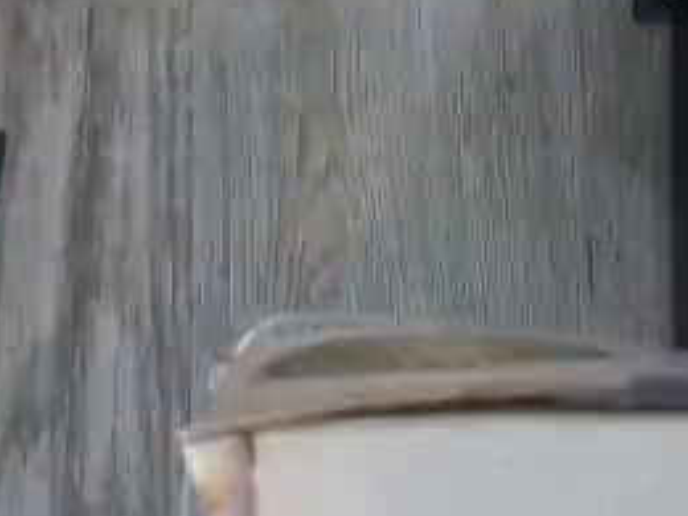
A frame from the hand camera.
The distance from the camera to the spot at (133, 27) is 21.4 inches.
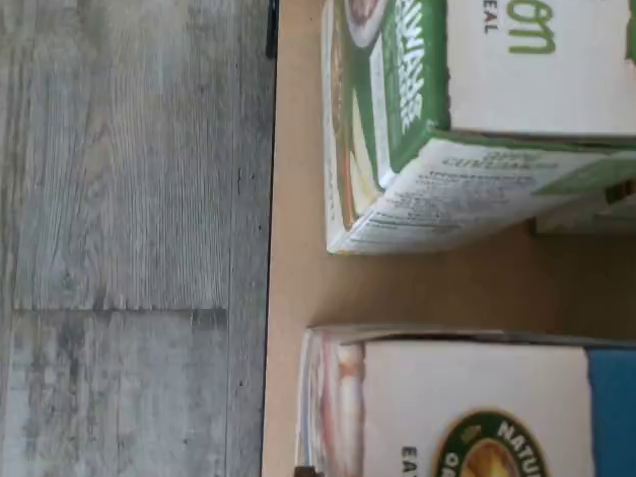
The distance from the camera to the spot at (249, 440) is 14.8 inches.
